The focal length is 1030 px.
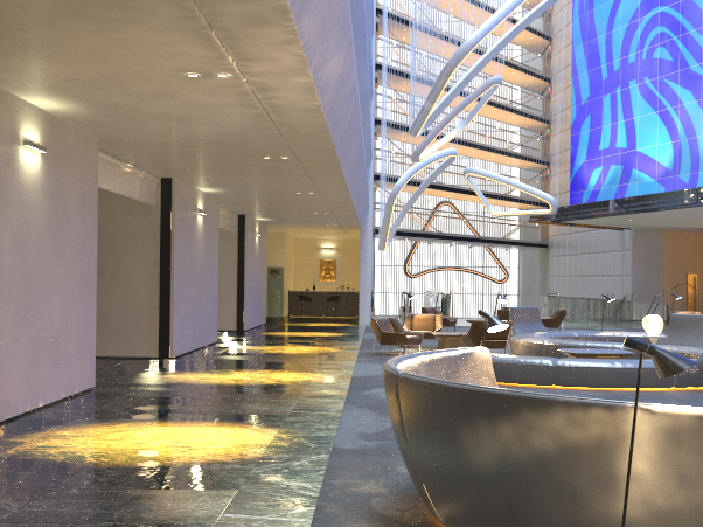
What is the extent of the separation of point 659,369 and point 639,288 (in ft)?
154

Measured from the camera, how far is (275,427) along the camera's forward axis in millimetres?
10752

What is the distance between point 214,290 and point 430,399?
19414mm

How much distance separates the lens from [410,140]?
5388 cm

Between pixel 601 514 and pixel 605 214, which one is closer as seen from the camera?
pixel 601 514

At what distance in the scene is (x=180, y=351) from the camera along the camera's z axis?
2055 centimetres

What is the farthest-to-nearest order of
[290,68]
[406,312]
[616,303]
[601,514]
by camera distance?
[616,303], [406,312], [290,68], [601,514]

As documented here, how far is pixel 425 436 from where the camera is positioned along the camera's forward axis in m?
5.74

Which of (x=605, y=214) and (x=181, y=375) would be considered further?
(x=605, y=214)

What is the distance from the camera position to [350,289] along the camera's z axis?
47391mm

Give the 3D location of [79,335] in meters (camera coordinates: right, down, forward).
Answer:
(-3.54, 0.95, 13.65)

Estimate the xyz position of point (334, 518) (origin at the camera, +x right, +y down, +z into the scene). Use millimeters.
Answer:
(-107, 1625, 6591)

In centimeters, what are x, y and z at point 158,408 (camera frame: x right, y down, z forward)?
(-226, 170, 1222)

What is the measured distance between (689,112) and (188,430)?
30502 millimetres

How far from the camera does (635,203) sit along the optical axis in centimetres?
3722

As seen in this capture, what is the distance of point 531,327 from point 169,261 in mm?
8395

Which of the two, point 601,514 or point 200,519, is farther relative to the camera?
point 200,519

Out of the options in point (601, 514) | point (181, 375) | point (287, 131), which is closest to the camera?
point (601, 514)

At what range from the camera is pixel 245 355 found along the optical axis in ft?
68.2

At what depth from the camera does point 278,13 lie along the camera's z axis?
7.57 m

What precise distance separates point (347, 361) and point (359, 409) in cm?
737

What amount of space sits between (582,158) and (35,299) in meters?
35.6

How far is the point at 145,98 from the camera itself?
11.3 m
